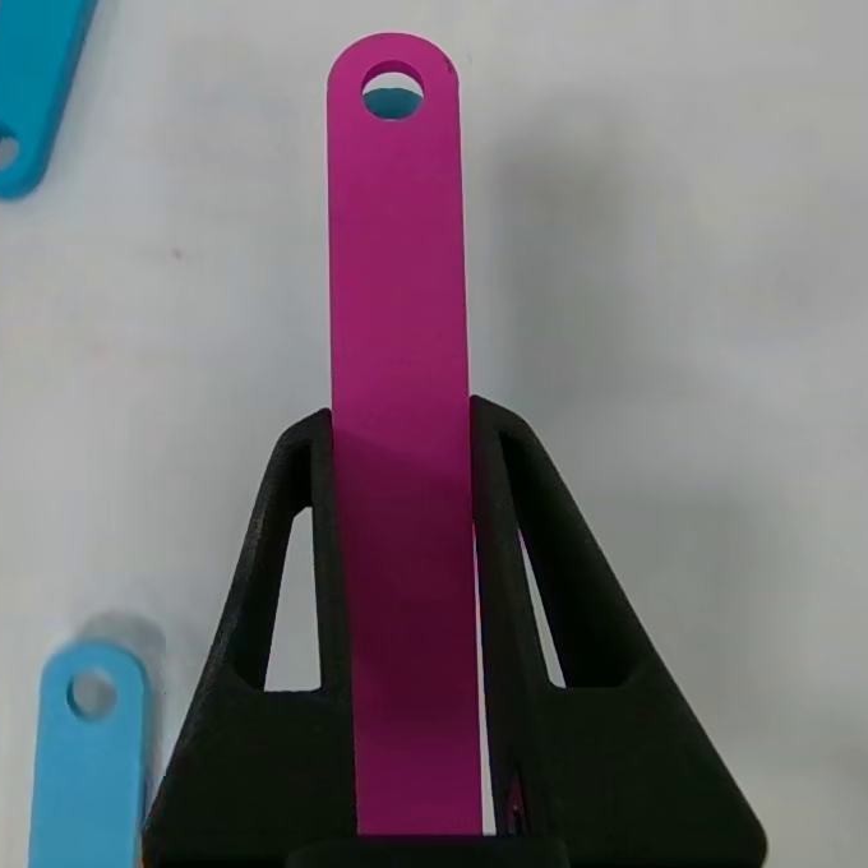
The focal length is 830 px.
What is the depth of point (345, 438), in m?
0.13
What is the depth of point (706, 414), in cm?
16.1
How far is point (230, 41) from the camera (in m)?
0.17
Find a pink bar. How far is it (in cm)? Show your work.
Position in the image: (397, 318)
Endpoints: (332, 437), (470, 431)
Apparent span = sqrt((470 - 332)**2 + (437 - 431)**2) = 138 px
Actual span ~ 2.1 cm
Distance from the camera = focal length * actual span / apparent span = 830 * 2.1 / 138 = 12.6 cm
